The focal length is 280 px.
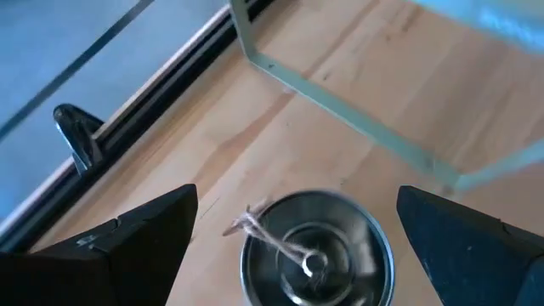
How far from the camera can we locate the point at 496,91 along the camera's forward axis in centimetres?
24.5

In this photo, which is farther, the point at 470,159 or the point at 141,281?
the point at 470,159

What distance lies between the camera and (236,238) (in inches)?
9.29

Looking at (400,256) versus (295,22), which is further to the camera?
(295,22)

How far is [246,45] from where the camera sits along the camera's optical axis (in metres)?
0.275

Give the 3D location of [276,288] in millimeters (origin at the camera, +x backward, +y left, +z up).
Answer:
(-139, -1, -67)

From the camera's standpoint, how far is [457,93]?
250 millimetres

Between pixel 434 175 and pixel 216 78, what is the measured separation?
0.228 m

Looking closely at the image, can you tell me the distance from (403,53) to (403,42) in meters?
0.014

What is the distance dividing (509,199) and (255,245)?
208 mm

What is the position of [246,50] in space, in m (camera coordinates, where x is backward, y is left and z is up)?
(-0.281, 0.028, 0.108)

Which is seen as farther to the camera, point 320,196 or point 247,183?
point 247,183

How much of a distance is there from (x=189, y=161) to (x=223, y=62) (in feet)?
0.378

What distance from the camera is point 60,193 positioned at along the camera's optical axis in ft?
0.842

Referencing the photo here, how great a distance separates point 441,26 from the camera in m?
0.275

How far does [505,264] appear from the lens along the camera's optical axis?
6.3 centimetres

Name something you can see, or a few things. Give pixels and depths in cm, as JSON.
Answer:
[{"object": "silver jar", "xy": [316, 253], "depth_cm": 13.8}]

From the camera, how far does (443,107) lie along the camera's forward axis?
24.7 centimetres
